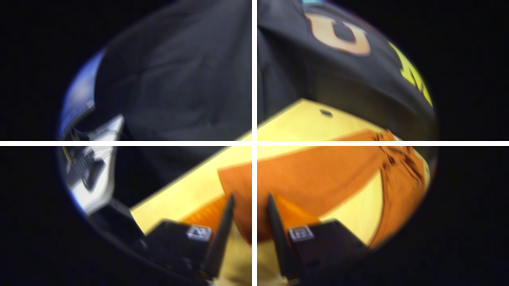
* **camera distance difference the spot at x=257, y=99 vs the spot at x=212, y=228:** 553 mm
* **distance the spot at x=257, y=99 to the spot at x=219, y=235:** 655 mm
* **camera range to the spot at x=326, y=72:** 425 mm
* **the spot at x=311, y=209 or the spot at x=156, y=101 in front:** The spot at x=311, y=209
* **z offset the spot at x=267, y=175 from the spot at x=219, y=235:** 119 mm
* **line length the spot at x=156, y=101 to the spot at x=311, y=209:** 650 mm
